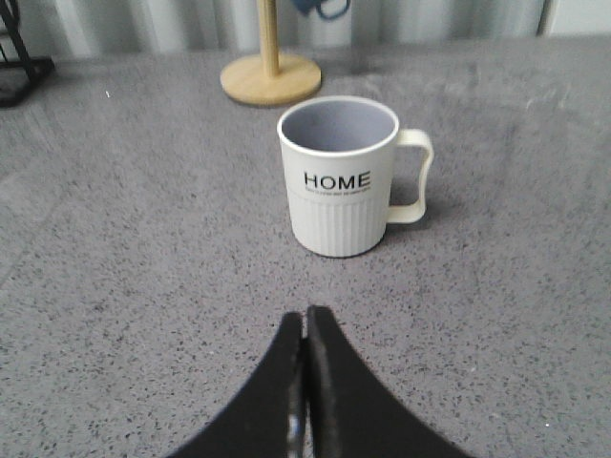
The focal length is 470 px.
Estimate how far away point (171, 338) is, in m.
0.307
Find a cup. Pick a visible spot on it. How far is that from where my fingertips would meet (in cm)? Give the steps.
Where the fingertips would meet: pixel (314, 347), depth ≈ 11.7 cm
Cup: pixel (338, 138), depth ≈ 36.7 cm
Forward = object depth − fingertip depth = 36.7 − 11.7 = 25.0 cm
Right of the fingertips ≈ 2.5 cm
Down from the fingertips ≈ -9.4 cm
Distance = √(forward² + right² + down²) = √(25.0² + 2.5² + (-9.4)²) = 26.8 cm
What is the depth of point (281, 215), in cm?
39.7
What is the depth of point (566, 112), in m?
0.503
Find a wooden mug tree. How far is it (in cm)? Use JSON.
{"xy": [270, 78], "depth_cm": 57.5}
